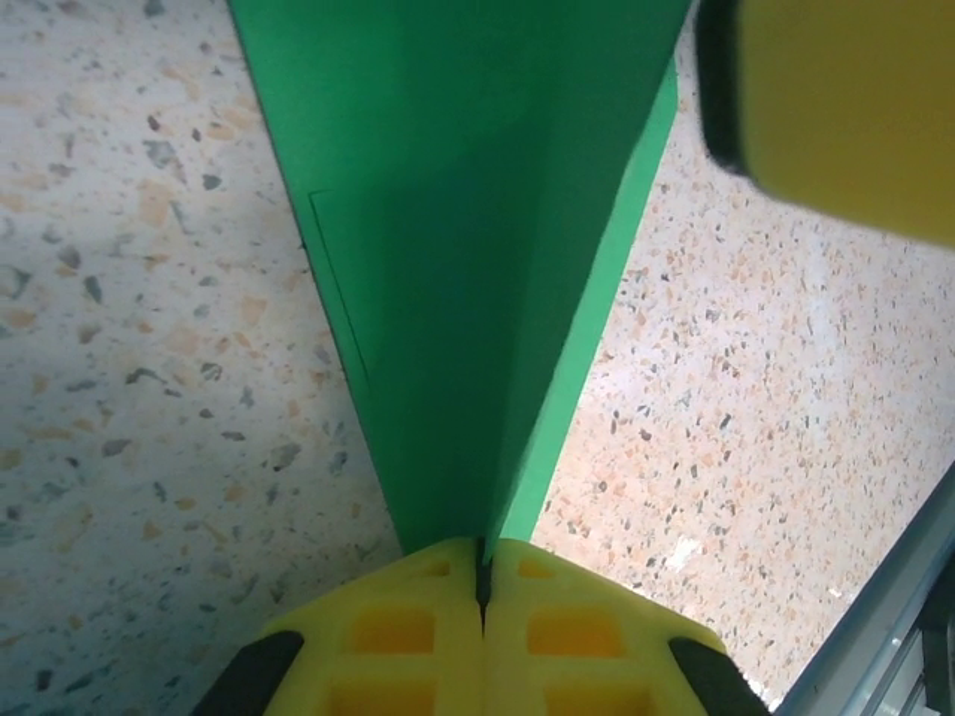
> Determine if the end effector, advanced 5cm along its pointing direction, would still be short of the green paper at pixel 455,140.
No
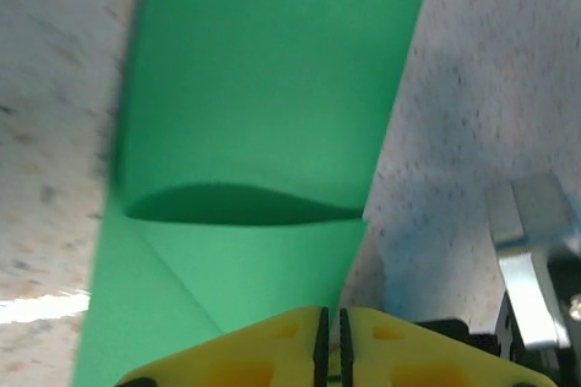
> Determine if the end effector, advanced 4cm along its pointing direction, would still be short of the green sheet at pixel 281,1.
Yes
